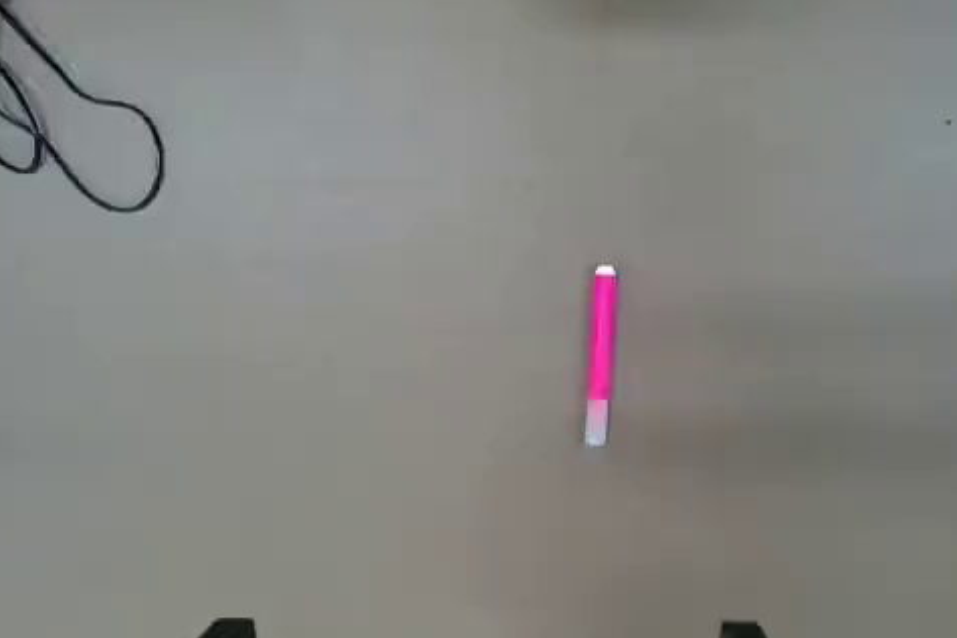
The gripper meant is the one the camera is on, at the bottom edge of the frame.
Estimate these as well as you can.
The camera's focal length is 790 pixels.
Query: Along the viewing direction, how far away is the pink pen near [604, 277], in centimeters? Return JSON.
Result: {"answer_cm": 56.7}
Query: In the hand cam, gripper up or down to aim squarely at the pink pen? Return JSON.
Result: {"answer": "up"}
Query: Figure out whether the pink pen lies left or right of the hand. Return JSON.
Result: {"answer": "right"}
